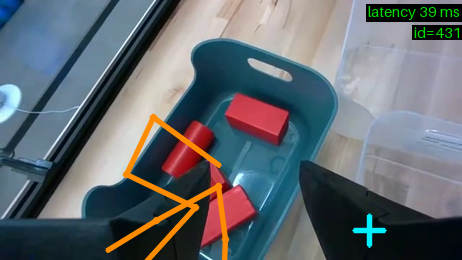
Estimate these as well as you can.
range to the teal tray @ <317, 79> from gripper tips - 12.1 cm
